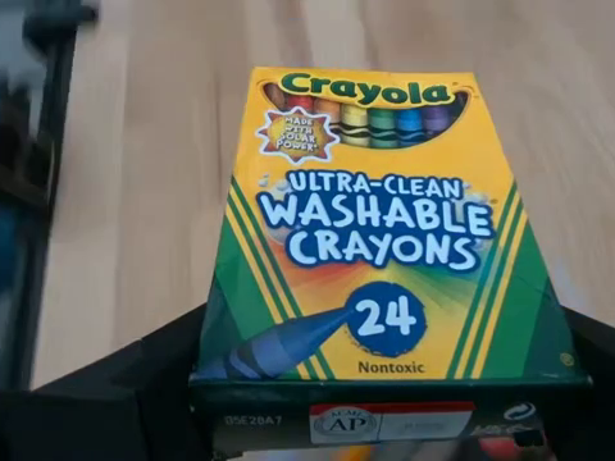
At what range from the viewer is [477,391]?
0.226ft

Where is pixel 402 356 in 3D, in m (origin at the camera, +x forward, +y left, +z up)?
(0.071, -0.017, -0.022)

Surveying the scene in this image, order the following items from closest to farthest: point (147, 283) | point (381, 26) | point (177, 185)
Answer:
point (147, 283), point (177, 185), point (381, 26)

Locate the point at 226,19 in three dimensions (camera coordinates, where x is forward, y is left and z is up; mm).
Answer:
(332, 64, 167)

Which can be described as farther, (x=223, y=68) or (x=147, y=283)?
(x=223, y=68)

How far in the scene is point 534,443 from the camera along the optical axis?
79mm

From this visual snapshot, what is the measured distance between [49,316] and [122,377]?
225mm

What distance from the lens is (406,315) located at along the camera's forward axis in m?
0.076

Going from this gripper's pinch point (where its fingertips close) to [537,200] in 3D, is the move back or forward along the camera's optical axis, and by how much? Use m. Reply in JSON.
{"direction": "forward", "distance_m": 0.130}

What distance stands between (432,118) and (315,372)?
0.075m

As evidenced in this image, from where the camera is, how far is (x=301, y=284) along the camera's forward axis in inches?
3.18

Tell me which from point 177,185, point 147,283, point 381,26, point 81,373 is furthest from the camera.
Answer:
point 381,26

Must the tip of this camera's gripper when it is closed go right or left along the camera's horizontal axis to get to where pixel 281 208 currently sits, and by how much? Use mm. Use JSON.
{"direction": "left", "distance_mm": 22}

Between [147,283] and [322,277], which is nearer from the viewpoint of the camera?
[322,277]

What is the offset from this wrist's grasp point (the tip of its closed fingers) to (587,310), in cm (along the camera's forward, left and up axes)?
(10.2, -13.2, -2.3)

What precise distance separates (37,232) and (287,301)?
0.255m

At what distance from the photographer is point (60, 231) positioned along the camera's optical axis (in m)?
0.272

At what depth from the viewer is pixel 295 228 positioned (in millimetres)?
89

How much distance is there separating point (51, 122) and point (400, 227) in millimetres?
311

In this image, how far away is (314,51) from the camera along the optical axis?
30.7cm

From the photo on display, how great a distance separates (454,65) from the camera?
286mm

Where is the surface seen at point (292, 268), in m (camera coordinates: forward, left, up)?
(0.083, 0.003, -0.007)

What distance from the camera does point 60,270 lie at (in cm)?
26.1

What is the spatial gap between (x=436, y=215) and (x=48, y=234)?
10.42 inches

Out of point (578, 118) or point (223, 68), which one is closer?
point (578, 118)

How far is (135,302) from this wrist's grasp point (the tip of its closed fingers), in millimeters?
182
